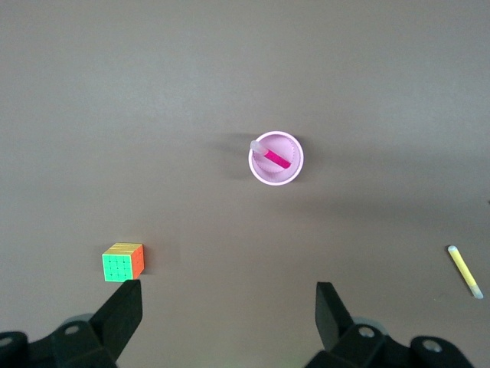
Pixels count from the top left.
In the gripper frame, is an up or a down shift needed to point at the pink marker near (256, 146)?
Up.

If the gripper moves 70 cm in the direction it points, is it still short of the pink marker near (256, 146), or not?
No.

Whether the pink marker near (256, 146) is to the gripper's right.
Yes.

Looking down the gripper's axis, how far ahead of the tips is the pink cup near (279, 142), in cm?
About 41.9 cm.

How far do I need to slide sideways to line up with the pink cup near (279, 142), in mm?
Right by 72 mm.

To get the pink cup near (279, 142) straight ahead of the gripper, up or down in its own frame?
Up.

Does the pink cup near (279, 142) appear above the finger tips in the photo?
Yes.

